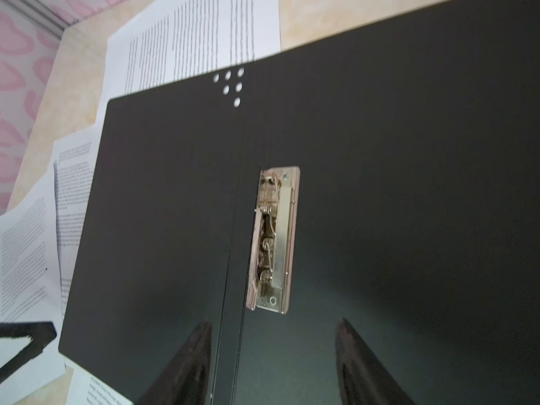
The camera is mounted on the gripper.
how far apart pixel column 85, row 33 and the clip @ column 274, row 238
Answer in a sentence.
Measured in 3D, the distance from pixel column 85, row 33 to the clip @ column 274, row 238 is 539 mm.
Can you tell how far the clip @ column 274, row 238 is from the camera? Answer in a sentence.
The distance from the camera to the clip @ column 274, row 238 is 171 mm.
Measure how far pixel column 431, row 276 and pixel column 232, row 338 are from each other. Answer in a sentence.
The segment joining pixel column 431, row 276 and pixel column 232, row 338 has a length of 141 mm.
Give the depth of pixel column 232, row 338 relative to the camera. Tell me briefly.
The camera depth at pixel column 232, row 338 is 173 mm.
